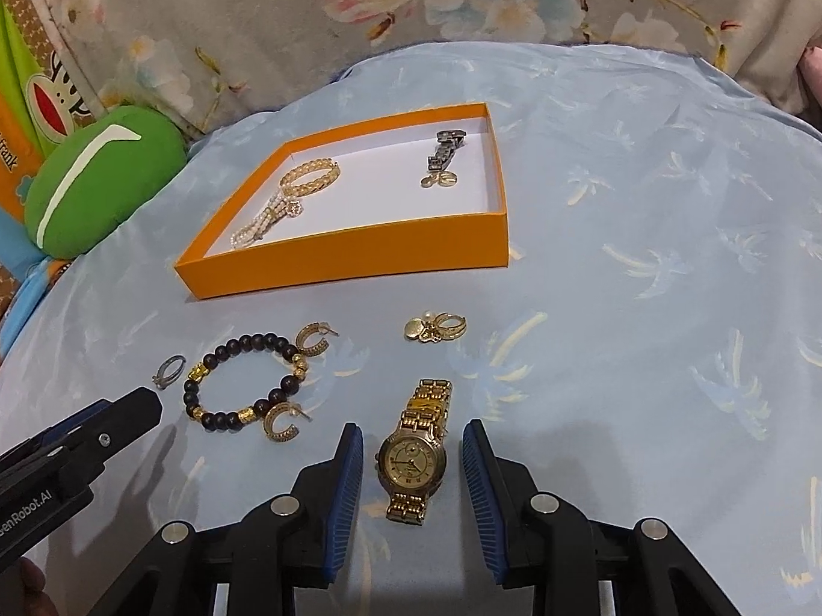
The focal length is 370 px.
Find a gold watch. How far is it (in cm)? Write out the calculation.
Position in the image: (410, 461)
Edge pixels: (380, 448), (445, 453)
Span in the image = √((445 − 380)² + (453 − 448)²) = 65 px
Real span ≈ 2.2 cm
Distance from the camera = focal length × real span ÷ span in the image = 370 × 2.2 ÷ 65 = 12.5 cm
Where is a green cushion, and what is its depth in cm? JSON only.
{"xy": [116, 175], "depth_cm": 43.9}
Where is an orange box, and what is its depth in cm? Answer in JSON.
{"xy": [370, 227], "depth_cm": 17.2}
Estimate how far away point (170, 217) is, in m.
0.378
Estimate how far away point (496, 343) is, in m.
0.153
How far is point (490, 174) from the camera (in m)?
0.247
